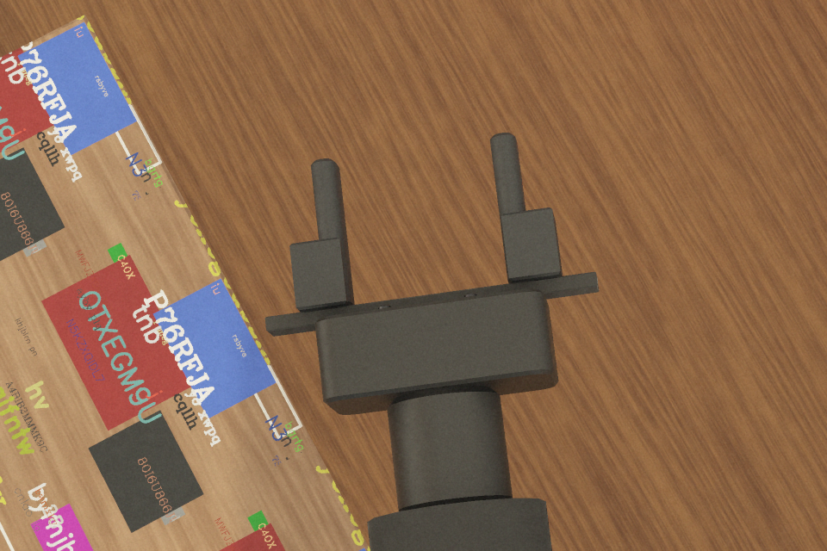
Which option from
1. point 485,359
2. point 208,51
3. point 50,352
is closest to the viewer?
point 485,359

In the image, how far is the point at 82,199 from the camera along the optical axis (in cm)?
112.5

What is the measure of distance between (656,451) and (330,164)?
1190 millimetres

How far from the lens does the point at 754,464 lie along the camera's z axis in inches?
78.44

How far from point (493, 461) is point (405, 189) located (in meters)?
1.24

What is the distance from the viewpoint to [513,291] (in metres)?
0.82

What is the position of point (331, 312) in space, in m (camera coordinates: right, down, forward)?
(-0.033, 0.015, 0.843)

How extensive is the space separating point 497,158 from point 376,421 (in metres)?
1.17

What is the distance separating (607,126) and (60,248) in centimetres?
101.7

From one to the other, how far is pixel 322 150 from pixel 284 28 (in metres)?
0.13

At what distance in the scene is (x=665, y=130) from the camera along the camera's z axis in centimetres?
205.6

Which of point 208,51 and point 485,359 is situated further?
point 208,51

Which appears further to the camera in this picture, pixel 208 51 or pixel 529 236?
pixel 208 51

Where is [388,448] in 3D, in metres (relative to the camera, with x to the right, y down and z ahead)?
(-0.023, 0.162, 1.996)

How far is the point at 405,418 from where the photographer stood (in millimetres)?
820

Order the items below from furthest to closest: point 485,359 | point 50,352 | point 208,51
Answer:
point 208,51
point 50,352
point 485,359

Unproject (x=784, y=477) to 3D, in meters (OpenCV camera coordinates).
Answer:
(0.348, 0.189, 1.990)

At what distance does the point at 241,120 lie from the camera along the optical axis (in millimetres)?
2058

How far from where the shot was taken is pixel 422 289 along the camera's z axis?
202.5 centimetres

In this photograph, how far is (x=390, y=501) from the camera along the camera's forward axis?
1.99 m

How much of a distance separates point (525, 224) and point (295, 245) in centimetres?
9.2

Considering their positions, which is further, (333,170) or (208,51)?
(208,51)

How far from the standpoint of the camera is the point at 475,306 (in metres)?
0.82
